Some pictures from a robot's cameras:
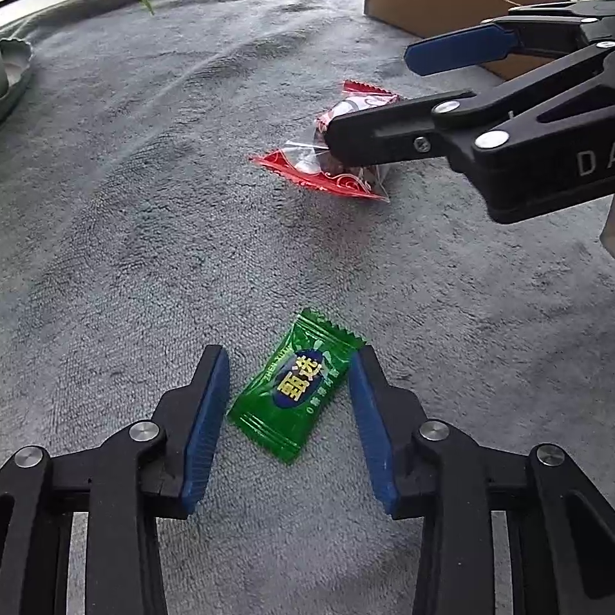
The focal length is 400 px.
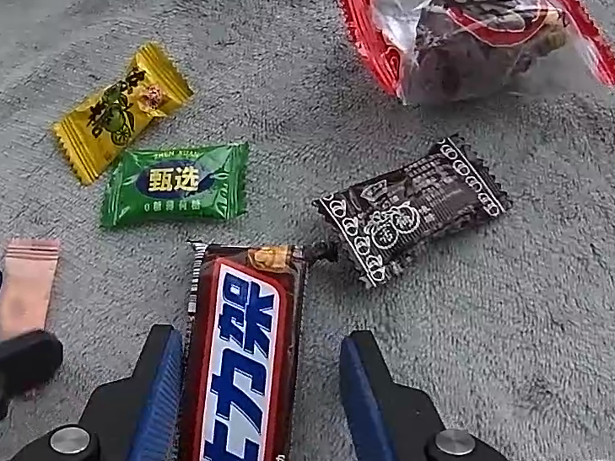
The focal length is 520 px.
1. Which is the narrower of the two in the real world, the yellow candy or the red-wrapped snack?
the yellow candy
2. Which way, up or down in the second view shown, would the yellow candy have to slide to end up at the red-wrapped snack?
up
